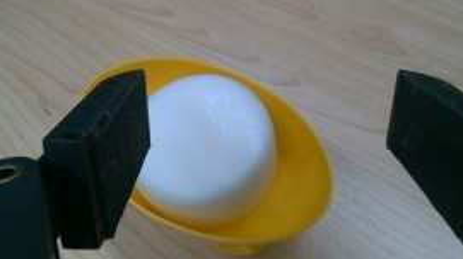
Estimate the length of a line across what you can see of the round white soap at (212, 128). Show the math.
Actual size: about 6.5 cm
Opposite edges: (199, 224), (220, 76)
Size in the image = sqrt((220 - 199)^2 + (224 - 76)^2) = 149 px
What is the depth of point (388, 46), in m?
0.257
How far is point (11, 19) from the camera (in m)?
0.310
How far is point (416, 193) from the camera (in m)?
0.196
